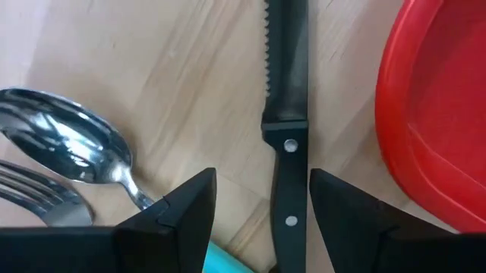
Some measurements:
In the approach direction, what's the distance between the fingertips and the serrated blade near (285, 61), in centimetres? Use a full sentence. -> The forward distance from the fingertips along the gripper's axis to the serrated blade near (285, 61) is 0.9 cm.
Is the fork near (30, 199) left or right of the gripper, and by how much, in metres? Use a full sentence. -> With respect to the gripper tips, the lateral displacement of the fork near (30, 199) is 0.116 m left.
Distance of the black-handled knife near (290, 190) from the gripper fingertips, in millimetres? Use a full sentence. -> The separation between the fingertips and the black-handled knife near (290, 190) measures 13 mm.
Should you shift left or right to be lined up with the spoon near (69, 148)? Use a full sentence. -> To center on the spoon near (69, 148), the arm must translate left.
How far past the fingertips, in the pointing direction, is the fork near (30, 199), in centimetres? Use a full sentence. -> Counting only the direction the gripper points, the fork near (30, 199) is ahead of the jaw tips by 0.6 cm.
